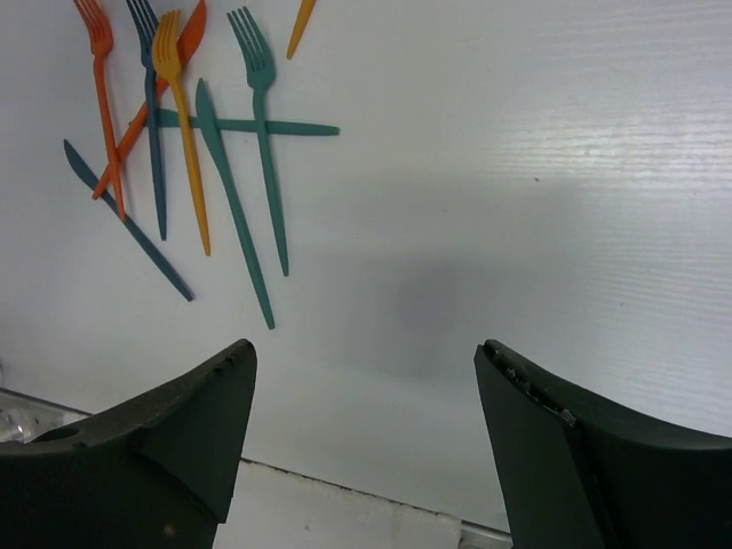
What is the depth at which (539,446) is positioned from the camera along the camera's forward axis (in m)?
0.10

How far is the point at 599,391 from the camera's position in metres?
0.26

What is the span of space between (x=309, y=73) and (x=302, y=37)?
23mm

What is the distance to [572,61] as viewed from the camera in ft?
0.78

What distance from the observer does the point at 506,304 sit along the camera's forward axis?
27.5 centimetres

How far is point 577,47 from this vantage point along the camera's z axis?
0.777 feet

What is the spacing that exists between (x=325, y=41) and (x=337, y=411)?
256 millimetres

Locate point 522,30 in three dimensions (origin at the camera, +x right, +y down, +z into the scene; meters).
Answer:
(0.083, -0.136, 0.245)

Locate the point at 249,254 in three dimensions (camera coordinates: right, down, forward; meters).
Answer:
(-0.091, -0.017, 0.335)

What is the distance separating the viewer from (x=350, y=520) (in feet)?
1.13

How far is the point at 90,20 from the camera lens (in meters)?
0.35

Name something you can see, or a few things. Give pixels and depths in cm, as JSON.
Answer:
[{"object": "dark blue knife", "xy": [129, 224], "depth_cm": 37.6}]

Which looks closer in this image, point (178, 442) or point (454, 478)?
point (178, 442)

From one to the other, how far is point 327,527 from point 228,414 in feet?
0.94

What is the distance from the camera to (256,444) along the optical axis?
37.3 centimetres

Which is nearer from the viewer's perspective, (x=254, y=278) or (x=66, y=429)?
(x=66, y=429)

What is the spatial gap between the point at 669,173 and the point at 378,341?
19.8 centimetres

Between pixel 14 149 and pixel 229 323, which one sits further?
pixel 14 149
